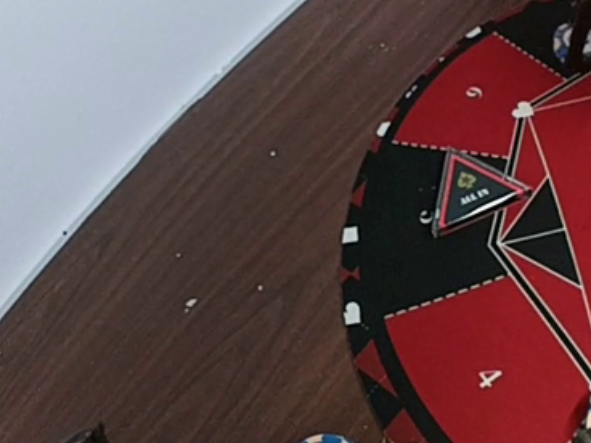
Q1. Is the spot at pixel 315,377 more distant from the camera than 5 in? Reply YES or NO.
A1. YES

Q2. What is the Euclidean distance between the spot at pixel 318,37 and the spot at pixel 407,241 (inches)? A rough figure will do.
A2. Around 10 in, point to point.

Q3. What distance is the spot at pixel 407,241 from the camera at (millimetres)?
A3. Estimated at 338 mm.

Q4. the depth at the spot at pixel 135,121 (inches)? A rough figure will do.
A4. About 21 in from the camera.

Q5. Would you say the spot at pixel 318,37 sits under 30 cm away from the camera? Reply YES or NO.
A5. NO

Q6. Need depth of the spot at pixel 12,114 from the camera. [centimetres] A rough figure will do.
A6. Looks like 43 cm.

